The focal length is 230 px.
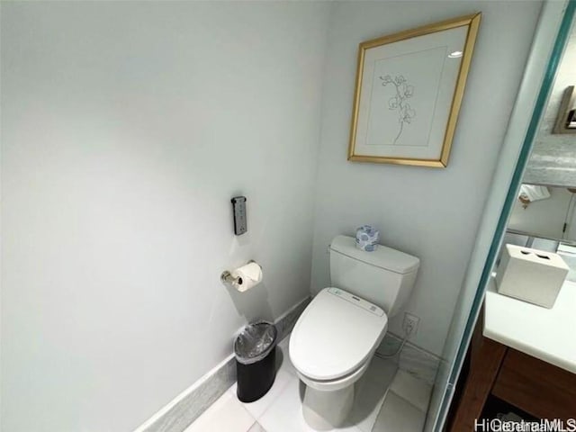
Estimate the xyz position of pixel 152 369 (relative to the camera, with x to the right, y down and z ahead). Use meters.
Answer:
(-0.54, 0.62, 0.94)

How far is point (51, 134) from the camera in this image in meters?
0.58

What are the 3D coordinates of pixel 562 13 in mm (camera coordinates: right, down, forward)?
(438, -322, 373)

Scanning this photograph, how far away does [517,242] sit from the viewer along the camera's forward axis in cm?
94

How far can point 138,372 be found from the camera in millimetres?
897

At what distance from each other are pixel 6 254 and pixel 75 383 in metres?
0.48

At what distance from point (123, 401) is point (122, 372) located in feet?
0.42

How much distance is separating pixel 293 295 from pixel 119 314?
3.40 feet

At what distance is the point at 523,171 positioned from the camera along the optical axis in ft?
1.29

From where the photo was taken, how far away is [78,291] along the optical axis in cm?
70

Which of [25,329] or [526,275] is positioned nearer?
[25,329]

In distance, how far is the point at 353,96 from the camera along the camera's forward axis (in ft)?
4.09

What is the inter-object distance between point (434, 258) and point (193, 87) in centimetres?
130

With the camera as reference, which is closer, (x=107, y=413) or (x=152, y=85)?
(x=152, y=85)

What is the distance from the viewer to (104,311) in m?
0.76

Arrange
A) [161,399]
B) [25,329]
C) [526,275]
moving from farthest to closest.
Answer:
1. [161,399]
2. [526,275]
3. [25,329]

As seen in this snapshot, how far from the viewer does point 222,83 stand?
0.87m

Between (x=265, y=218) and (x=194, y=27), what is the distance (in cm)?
80

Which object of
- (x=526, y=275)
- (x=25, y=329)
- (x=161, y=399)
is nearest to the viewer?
(x=25, y=329)

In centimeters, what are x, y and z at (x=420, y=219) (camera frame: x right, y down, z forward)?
(67, 2, 118)

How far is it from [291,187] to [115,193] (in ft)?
2.69

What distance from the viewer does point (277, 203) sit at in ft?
4.13
